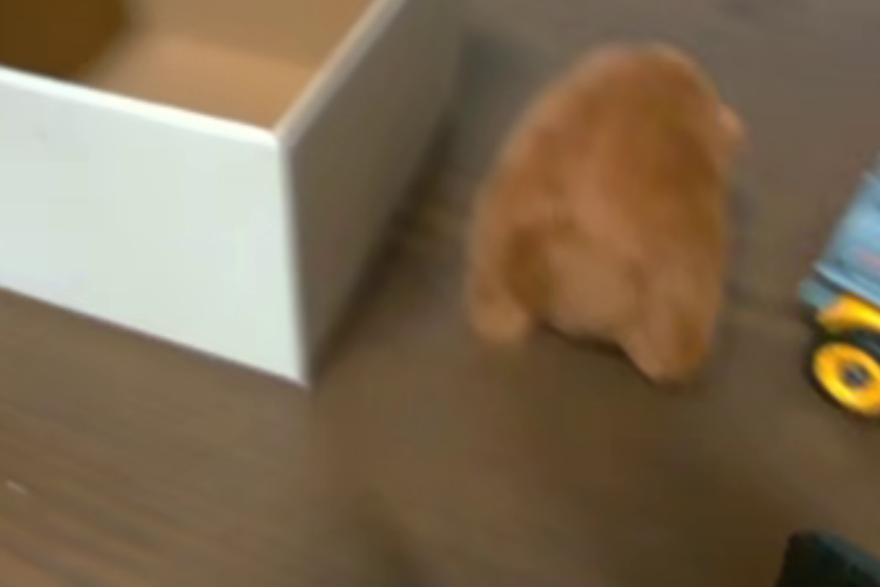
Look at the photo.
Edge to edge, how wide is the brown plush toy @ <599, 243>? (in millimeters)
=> 75
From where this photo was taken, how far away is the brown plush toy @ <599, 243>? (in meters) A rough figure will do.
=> 0.26
